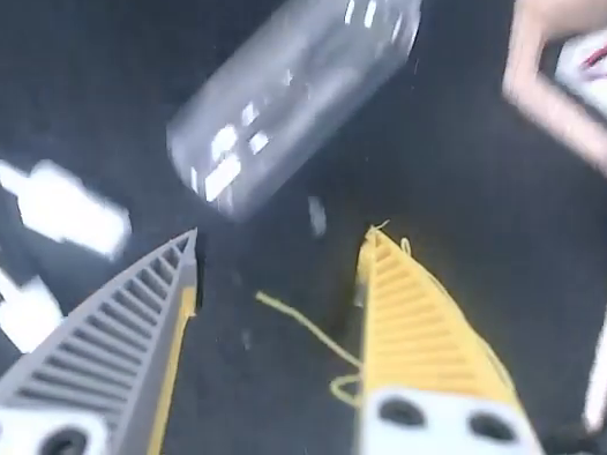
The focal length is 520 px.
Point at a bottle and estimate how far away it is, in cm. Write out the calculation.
Position in the image: (344, 32)
Endpoints: (272, 17), (359, 104)
Size in the image = √((359 − 272)² + (104 − 17)²) = 123 px
True size ≈ 5.0 cm
Depth = focal length × true size ÷ size in the image = 520 × 5.0 ÷ 123 = 21.1 cm
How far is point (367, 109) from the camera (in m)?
0.212
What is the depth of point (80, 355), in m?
0.090
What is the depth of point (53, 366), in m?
0.087
